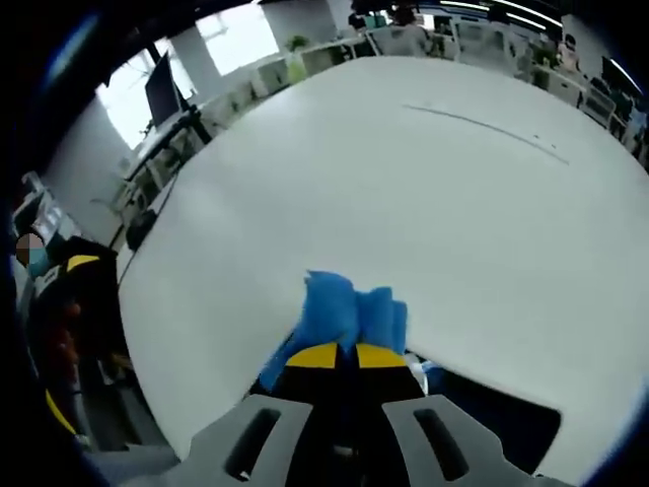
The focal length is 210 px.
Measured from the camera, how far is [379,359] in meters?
0.087

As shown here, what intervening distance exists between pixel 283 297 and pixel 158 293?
0.199 m

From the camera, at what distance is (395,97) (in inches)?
12.73

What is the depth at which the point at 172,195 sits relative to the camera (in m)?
0.347

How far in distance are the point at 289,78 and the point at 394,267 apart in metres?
4.033

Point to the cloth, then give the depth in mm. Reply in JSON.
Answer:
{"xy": [345, 315], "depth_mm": 114}

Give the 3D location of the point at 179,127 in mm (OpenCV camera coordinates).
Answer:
(-488, -378, 455)

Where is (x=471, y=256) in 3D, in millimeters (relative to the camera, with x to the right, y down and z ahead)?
(104, 6, 141)

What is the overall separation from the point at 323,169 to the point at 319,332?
18.5 centimetres

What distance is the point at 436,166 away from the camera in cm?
19.9

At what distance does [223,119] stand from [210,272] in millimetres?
4655

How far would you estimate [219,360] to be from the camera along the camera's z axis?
5.65 inches

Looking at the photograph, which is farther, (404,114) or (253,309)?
(404,114)

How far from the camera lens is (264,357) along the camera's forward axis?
13.9cm

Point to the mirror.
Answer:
[497, 431]

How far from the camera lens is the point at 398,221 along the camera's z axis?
0.572ft

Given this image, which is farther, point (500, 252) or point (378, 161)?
point (378, 161)

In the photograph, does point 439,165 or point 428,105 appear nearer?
point 439,165

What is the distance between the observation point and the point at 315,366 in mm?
80
